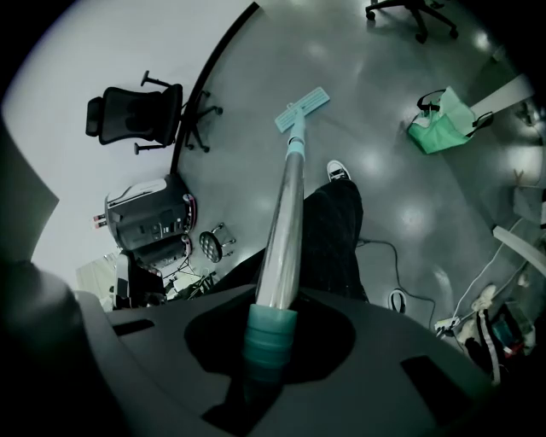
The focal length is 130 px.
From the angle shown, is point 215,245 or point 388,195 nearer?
point 388,195

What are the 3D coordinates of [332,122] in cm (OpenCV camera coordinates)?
(33.8, -55.1, 59.4)

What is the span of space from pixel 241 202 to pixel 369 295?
4.146 ft

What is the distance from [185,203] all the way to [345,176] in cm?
173.3

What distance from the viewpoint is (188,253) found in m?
2.096

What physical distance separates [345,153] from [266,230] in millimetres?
776

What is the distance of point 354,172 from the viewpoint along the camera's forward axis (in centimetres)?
61.7

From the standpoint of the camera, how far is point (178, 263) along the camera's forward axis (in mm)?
2184

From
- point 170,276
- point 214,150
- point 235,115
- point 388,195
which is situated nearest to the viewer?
point 388,195

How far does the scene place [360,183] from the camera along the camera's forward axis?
2.015ft

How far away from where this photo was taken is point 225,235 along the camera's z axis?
138.6 cm

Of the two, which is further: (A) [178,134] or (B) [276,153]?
(A) [178,134]

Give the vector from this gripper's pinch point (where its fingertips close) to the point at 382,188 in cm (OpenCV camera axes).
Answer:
(59.1, -21.9, 44.9)

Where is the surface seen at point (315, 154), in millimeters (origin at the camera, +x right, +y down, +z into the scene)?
(252, -383, 701)

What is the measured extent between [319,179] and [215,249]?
1.108 metres

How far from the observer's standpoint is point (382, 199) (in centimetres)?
56.9

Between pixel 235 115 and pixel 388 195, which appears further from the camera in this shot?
pixel 235 115

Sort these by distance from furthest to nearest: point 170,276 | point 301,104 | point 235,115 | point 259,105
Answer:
point 170,276
point 235,115
point 259,105
point 301,104

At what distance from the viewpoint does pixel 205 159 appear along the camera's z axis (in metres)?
1.241

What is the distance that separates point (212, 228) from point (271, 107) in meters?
1.399

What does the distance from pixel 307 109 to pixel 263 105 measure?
1.191ft

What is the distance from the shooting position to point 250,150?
924mm

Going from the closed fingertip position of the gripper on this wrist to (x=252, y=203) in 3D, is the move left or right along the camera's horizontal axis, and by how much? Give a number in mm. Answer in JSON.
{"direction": "left", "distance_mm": 157}

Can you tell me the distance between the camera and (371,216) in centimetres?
62.1

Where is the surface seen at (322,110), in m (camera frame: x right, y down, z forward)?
(0.289, -0.639, 0.598)

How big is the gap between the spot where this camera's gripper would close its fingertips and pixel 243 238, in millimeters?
1168

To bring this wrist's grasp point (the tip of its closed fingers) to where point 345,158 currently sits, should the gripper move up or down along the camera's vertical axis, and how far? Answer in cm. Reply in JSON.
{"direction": "up", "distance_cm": 39.1}
